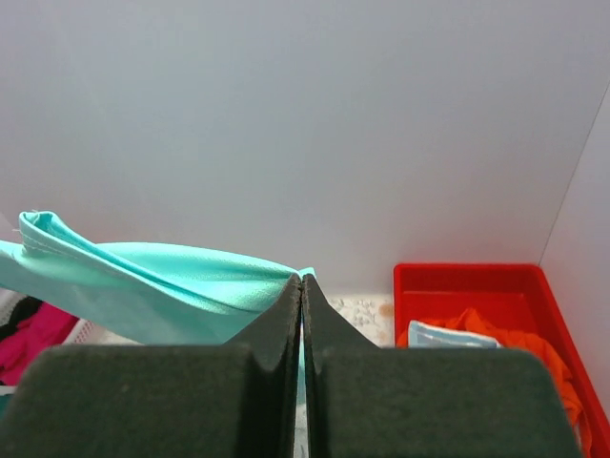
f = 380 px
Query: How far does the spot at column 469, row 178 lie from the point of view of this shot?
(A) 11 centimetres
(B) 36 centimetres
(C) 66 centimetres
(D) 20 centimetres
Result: (C) 66 centimetres
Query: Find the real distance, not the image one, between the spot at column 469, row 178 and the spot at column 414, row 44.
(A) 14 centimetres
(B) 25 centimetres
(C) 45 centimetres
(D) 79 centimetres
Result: (B) 25 centimetres
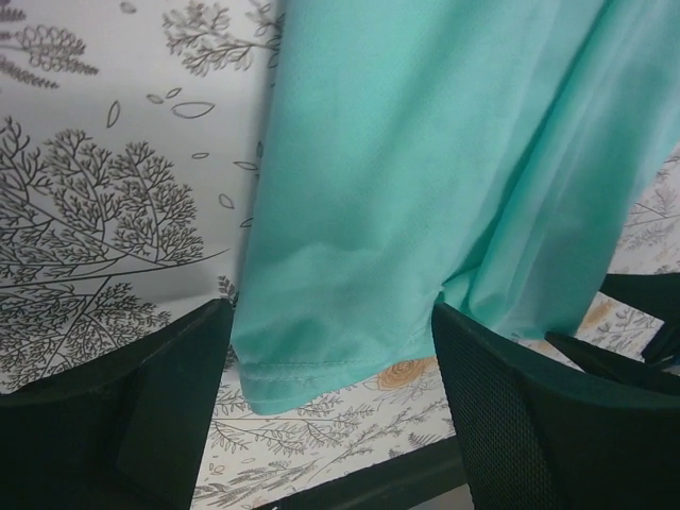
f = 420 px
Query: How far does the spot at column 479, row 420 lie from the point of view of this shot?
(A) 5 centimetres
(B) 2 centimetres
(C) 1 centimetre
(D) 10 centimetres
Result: (D) 10 centimetres
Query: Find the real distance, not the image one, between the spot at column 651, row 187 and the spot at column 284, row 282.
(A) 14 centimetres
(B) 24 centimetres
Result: (B) 24 centimetres
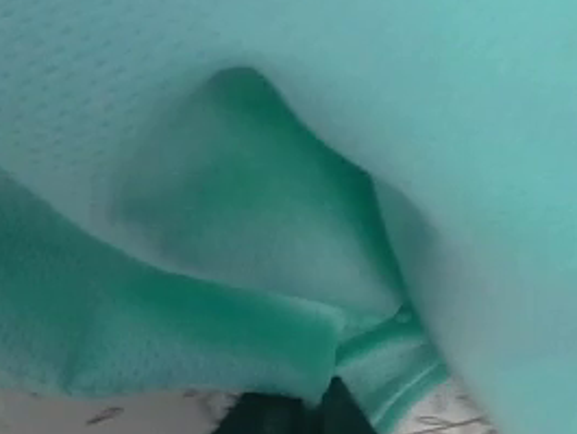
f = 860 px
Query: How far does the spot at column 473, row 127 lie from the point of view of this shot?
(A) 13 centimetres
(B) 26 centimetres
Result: (A) 13 centimetres
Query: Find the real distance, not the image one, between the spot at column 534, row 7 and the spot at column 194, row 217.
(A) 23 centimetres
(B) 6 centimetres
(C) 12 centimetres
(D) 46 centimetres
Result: (B) 6 centimetres
